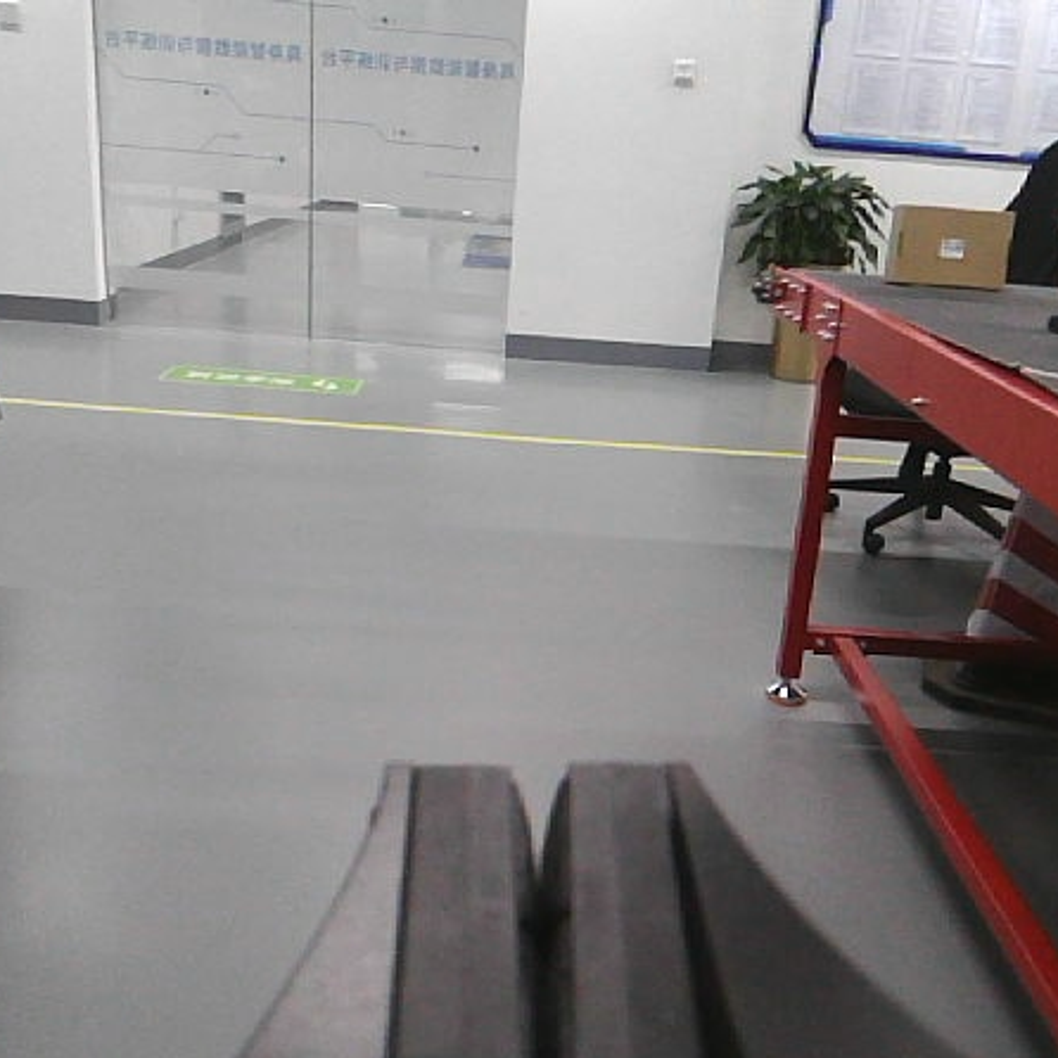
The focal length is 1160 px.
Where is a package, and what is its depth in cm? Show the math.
Location: (942, 247)
Edge pixels: (887, 243), (1006, 250)
Apparent size = √((1006 − 887)² + (250 − 243)²) = 119 px
Physical size ≈ 23.2 cm
Distance from the camera = focal length × physical size / apparent size = 1160 × 23.2 / 119 = 226.2 cm
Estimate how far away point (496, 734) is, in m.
2.02
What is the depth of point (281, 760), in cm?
189.0
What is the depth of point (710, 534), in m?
3.13
